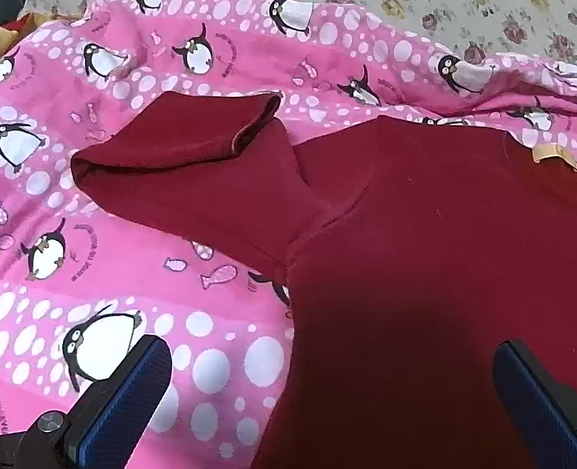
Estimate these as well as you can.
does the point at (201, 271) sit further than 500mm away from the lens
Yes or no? No
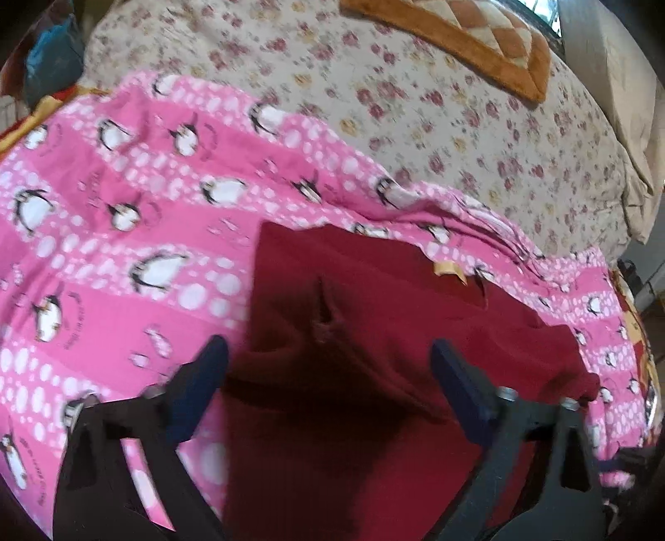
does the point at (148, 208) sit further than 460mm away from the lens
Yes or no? No
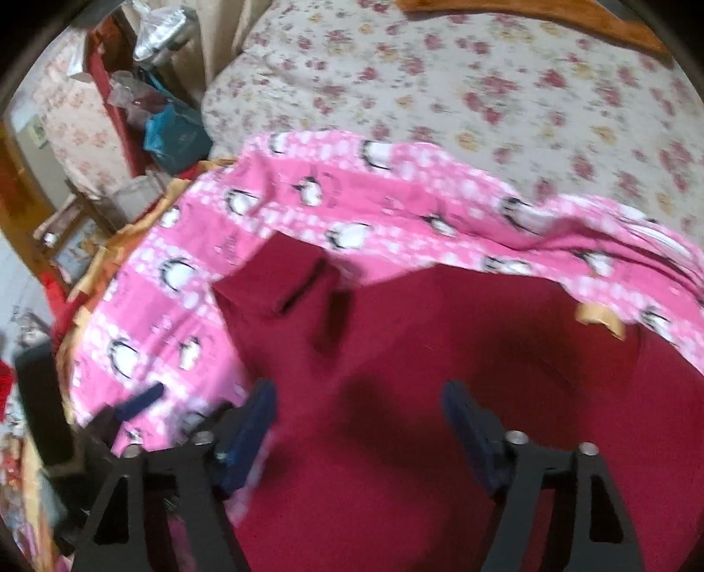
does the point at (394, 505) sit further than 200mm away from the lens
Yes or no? No
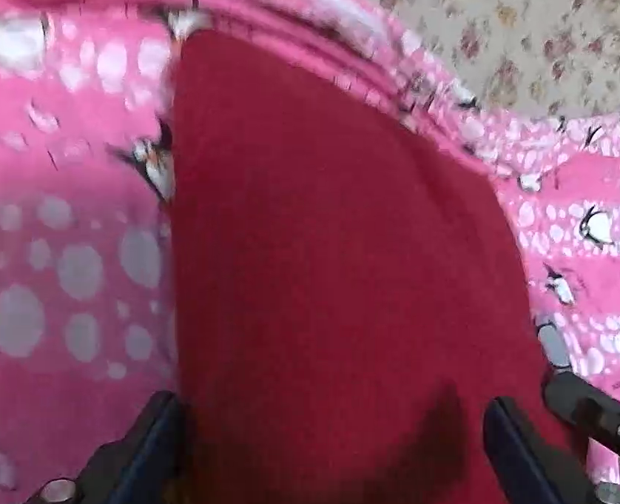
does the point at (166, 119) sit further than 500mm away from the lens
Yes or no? No
